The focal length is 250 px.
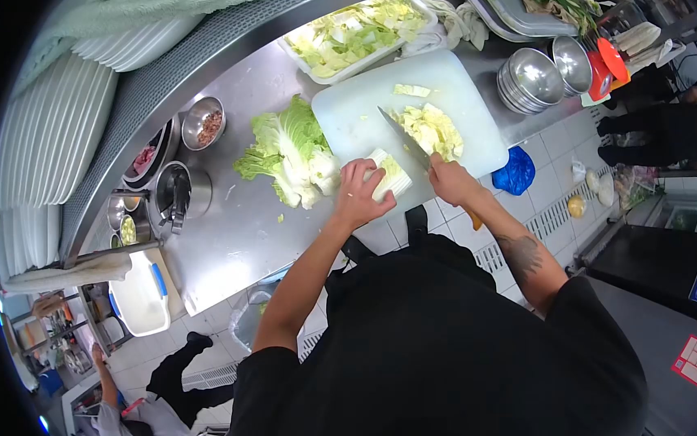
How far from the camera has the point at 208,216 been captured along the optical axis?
2.029ft

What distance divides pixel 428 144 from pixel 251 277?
53.3 centimetres

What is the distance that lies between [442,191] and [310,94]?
0.391 meters

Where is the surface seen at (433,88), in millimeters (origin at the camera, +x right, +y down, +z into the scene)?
(198, -317, 527)

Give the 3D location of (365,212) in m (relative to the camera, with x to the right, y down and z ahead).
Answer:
(0.031, -0.010, 0.481)

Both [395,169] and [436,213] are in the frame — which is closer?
[395,169]

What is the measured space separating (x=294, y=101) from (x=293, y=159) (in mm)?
160

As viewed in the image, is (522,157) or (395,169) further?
(522,157)

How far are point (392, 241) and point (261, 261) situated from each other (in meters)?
0.903

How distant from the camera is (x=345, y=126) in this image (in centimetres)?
55.3

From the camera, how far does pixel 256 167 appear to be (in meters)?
0.592

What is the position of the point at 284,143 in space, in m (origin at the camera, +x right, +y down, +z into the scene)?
(-0.150, -0.170, 0.548)

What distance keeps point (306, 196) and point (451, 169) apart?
1.060 ft

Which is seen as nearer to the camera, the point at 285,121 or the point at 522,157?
the point at 285,121

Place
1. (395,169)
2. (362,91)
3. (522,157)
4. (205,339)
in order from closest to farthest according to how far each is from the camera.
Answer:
(395,169) < (362,91) < (522,157) < (205,339)

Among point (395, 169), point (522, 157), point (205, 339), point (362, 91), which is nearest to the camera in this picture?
point (395, 169)

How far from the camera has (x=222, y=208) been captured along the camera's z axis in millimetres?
613

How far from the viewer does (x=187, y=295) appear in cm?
65.4

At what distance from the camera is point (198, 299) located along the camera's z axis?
0.652 m

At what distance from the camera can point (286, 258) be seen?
1.980ft

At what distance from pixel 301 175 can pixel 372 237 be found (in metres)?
0.864

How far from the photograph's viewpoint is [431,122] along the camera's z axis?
48.6cm

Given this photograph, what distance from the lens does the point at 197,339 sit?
156.3cm
